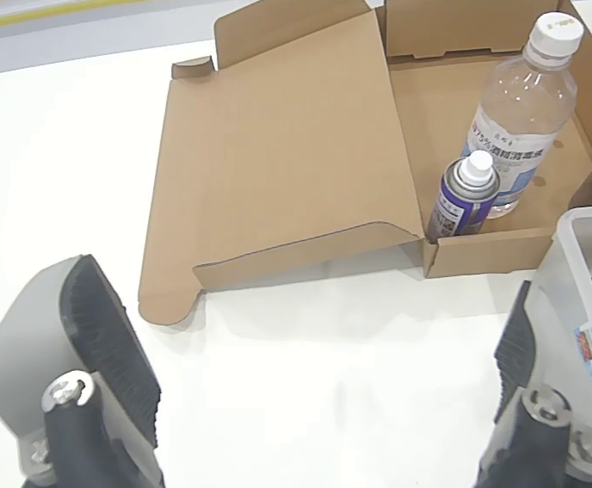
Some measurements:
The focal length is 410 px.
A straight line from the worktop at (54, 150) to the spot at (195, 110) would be 7.3 inches long.
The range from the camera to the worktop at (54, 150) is 20.5 inches.
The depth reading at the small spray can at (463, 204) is 12.4 inches.
